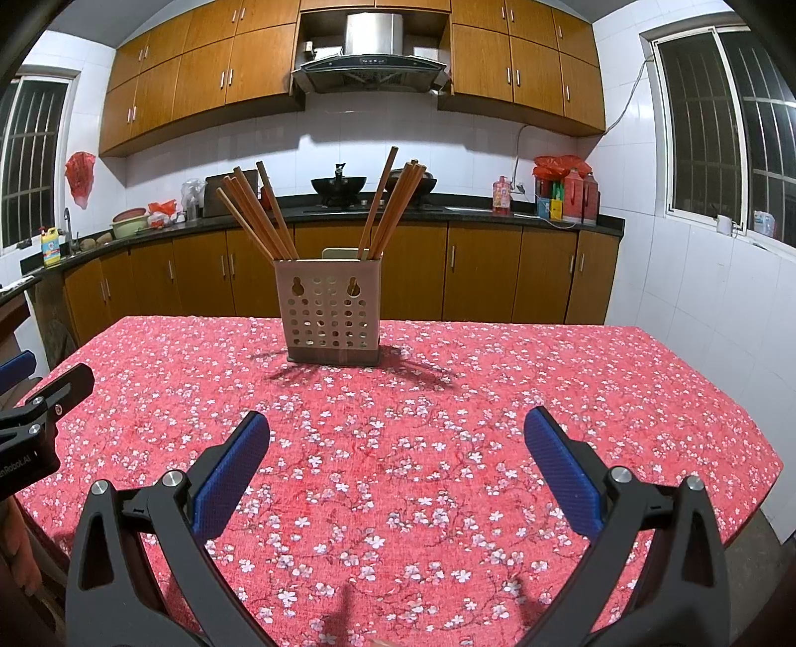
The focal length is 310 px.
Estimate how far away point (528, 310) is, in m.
1.678
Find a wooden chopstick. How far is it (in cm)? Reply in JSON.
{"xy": [286, 239], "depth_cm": 33.4}
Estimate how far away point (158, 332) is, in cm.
46.0
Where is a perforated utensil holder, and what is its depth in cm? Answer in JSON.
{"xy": [330, 299], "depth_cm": 36.9}
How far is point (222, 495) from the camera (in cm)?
6.7
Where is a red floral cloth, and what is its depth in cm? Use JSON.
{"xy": [399, 513], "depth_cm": 20.4}
